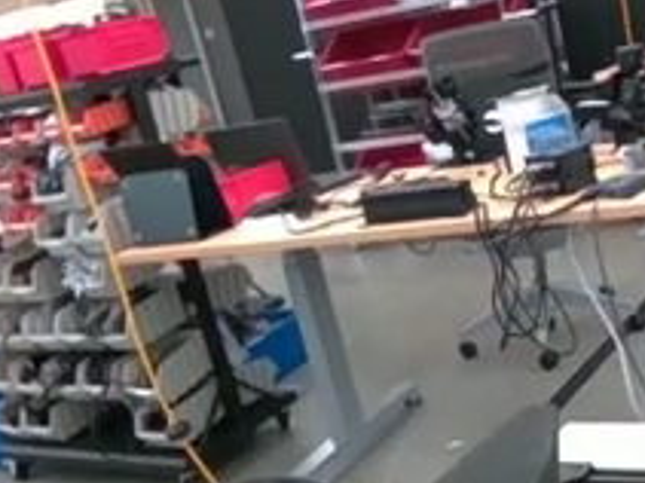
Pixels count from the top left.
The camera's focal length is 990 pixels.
What's the camera's distance to pixel x=32, y=371? No need to be exact.
3.5 m
Is it pixel x=81, y=313 or pixel x=304, y=25 that's closer to the camera?
pixel x=81, y=313
depth check: pixel x=282, y=25 beyond pixel x=457, y=178? (Y/N)
Y
Would you say pixel x=99, y=478 lies more than 2 m from where the camera is? (Y/N)
Y
Looking at this photo, what's the depth of pixel x=47, y=460? No need to be exact.
3.6 m
Checking: how far is pixel x=282, y=25 from pixel x=47, y=460? No need to be exact.
2.8 m
